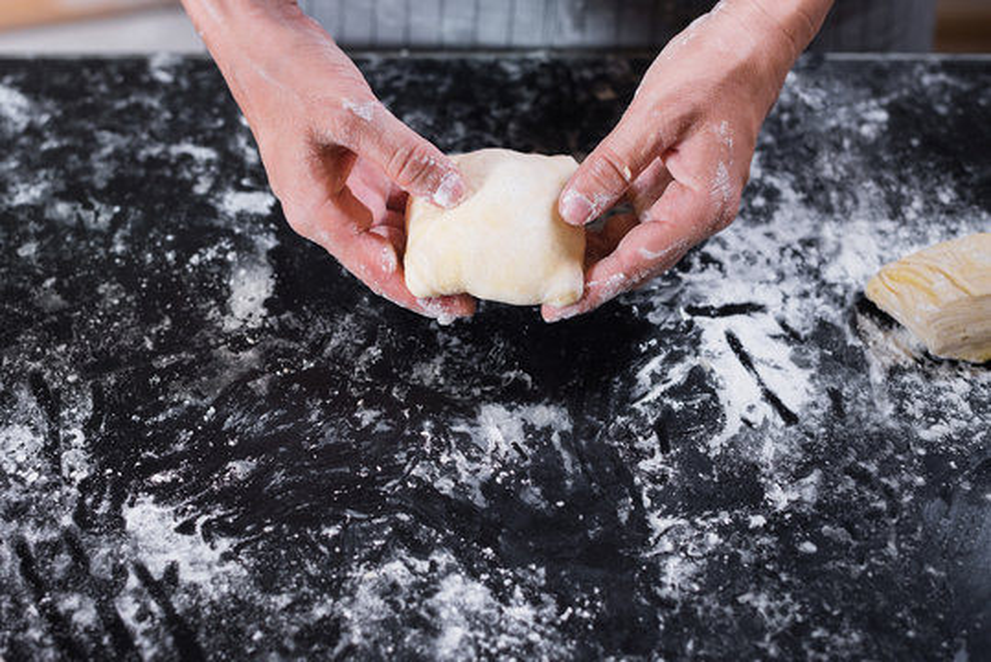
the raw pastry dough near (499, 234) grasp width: 0.098 m
